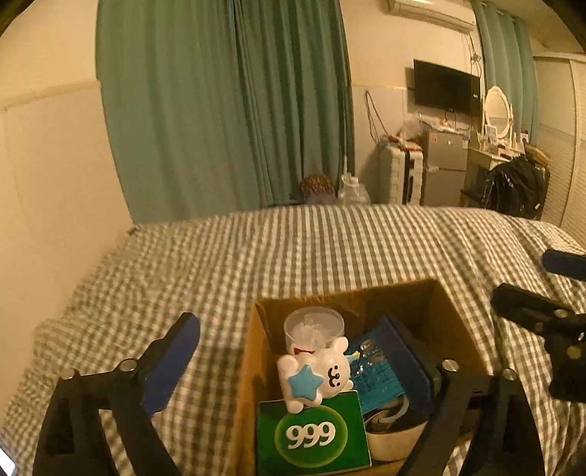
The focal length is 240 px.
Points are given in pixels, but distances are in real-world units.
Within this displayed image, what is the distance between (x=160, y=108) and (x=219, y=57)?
0.92m

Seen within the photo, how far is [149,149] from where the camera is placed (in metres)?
0.78

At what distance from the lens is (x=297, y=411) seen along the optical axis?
0.511 feet

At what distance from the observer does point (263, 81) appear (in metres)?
1.81

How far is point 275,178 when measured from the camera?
89.33 inches

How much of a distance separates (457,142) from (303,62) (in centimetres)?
145.1

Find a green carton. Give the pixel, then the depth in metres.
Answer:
(313, 435), 0.146 metres

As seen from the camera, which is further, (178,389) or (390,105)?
(390,105)

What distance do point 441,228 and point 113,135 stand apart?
0.97 meters

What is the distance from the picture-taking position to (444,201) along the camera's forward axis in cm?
169.4

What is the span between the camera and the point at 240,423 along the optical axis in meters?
0.14

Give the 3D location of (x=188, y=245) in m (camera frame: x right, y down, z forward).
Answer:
(-0.245, 0.017, 0.528)

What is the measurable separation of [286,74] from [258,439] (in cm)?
229.8

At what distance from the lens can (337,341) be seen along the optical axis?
199 mm

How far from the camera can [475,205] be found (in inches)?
45.27

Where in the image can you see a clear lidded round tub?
(314, 326)

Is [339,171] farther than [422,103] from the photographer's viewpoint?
Yes

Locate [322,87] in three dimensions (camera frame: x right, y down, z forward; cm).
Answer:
(26.6, -135.2, 183.2)

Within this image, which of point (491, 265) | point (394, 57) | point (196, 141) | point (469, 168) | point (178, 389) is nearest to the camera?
point (178, 389)
